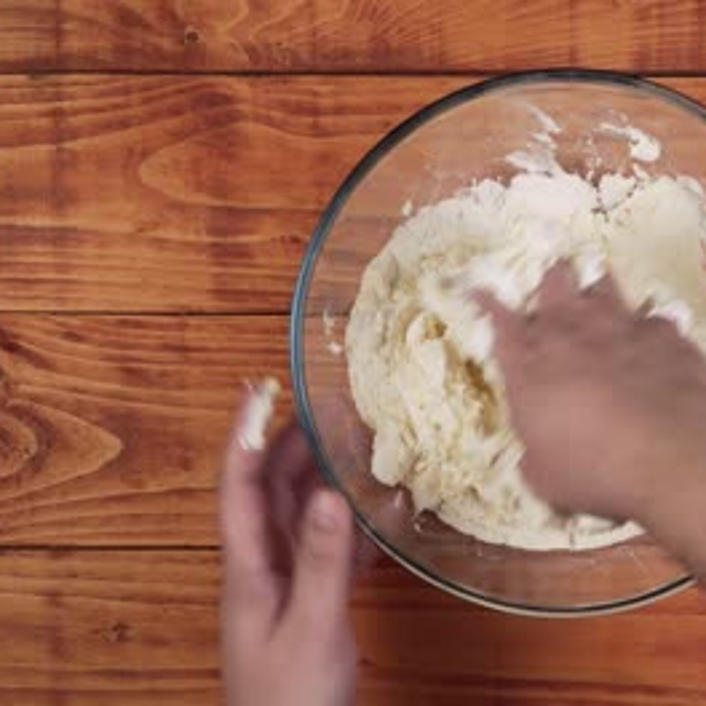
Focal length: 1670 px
Prompt: Let's figure out how wide the dough is. Use a full sentence.
Response: The real-world width of the dough is close to 196mm.

